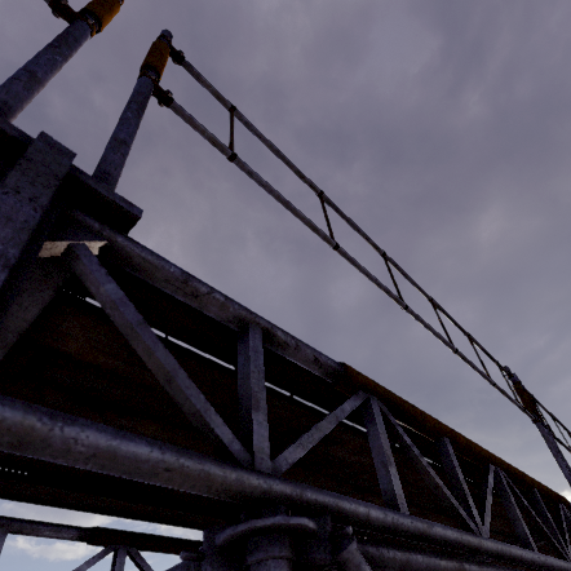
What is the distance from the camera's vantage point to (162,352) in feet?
2.51

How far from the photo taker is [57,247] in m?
0.77

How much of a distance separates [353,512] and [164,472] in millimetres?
450

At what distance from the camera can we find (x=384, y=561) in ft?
2.77

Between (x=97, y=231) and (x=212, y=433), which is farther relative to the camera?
(x=97, y=231)

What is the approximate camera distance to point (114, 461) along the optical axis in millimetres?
570

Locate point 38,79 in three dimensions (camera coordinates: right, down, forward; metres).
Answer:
(-0.53, -0.44, 1.02)

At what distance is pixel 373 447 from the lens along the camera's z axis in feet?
3.71

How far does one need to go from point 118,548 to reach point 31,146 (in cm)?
183

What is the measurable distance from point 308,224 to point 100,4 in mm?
1013

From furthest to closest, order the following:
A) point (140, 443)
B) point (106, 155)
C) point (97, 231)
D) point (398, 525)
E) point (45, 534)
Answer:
point (45, 534)
point (106, 155)
point (398, 525)
point (97, 231)
point (140, 443)

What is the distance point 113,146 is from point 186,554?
0.91m

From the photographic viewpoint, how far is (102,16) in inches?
59.0

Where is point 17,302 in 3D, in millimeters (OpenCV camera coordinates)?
(-579, 48, 974)

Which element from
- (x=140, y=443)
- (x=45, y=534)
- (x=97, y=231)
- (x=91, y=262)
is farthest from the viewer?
(x=45, y=534)

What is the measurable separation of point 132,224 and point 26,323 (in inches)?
14.7

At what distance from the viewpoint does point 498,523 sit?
270 cm

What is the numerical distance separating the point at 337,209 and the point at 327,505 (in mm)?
1871

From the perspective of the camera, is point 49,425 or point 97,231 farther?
point 97,231

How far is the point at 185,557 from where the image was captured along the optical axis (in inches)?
27.9

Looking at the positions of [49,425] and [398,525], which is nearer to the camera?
[49,425]

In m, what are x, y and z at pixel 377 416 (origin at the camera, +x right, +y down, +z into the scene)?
(0.28, 0.40, 1.20)

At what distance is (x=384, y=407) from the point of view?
1281mm
